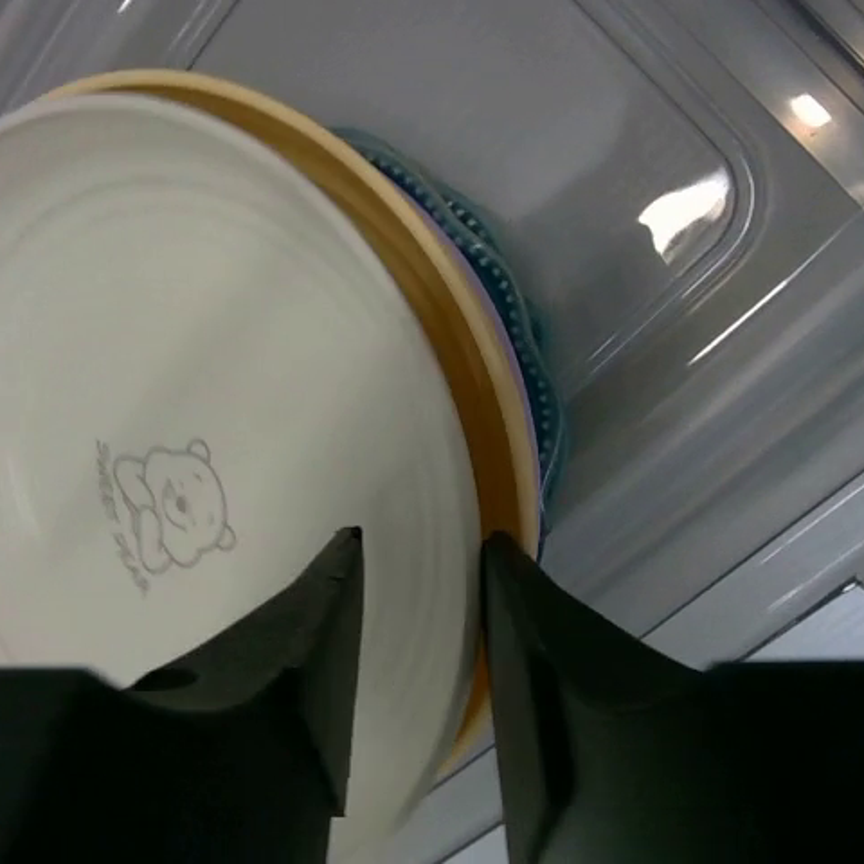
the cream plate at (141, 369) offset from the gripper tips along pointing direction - 5 cm
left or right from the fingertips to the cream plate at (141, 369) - Left
